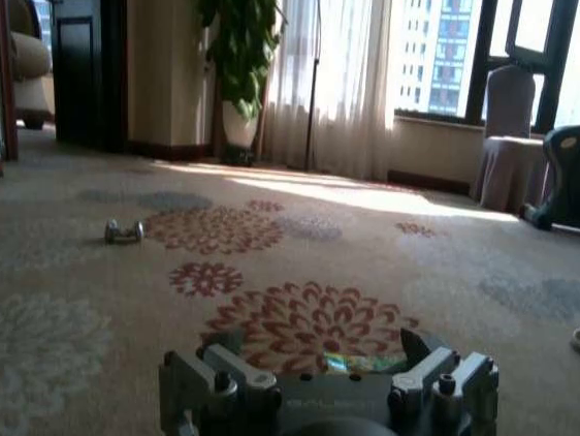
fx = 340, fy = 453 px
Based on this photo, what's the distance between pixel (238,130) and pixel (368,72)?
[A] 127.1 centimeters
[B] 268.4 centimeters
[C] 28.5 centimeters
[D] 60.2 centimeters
A
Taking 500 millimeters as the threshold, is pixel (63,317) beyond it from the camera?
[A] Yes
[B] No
A
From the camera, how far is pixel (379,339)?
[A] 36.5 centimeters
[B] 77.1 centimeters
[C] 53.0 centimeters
B
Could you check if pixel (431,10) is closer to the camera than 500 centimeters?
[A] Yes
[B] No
A
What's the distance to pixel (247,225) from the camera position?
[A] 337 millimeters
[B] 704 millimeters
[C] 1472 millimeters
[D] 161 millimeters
C
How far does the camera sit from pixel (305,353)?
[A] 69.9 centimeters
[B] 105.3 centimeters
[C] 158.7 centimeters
A
